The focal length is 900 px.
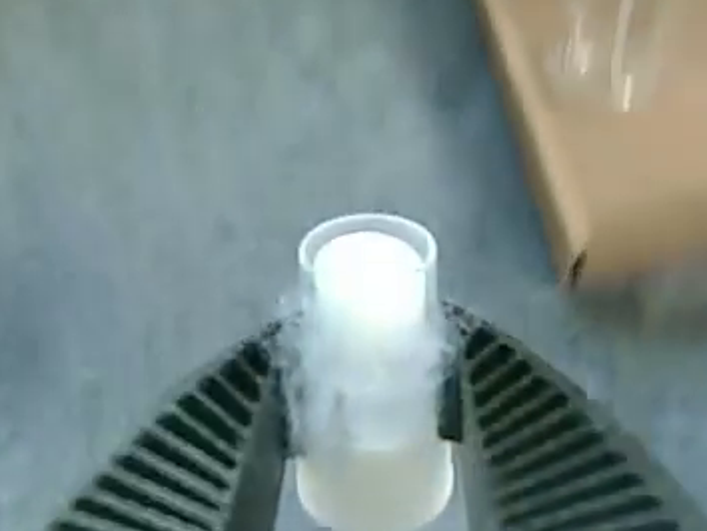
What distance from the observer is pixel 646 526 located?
0.089m

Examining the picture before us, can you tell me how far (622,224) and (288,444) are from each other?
0.200 metres

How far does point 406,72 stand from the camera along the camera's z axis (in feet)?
1.056

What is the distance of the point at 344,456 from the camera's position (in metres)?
0.124

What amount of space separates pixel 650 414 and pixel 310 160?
0.140 meters

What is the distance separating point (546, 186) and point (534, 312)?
43 millimetres

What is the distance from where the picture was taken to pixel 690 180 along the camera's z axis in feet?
0.970

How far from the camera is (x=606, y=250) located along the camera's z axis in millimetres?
258

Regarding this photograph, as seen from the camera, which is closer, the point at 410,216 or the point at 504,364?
the point at 504,364

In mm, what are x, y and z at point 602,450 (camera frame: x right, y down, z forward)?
(27, 20, 100)

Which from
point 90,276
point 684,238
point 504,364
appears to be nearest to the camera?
point 504,364

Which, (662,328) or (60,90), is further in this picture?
(60,90)

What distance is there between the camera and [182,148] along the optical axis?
0.327 m

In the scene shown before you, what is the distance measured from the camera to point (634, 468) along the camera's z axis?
3.82 inches

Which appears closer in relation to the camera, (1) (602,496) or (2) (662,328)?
(1) (602,496)

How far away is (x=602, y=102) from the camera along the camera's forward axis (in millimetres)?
306

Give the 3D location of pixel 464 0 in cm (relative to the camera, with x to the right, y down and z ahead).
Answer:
(4.1, -9.7, 32.5)

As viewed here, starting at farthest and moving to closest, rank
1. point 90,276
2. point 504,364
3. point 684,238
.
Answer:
point 90,276 > point 684,238 > point 504,364

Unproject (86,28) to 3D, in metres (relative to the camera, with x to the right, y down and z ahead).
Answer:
(-0.103, -0.092, 0.346)

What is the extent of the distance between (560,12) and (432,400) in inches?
9.11

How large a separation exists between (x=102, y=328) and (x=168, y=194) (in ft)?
0.170

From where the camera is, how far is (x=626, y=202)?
0.297 metres
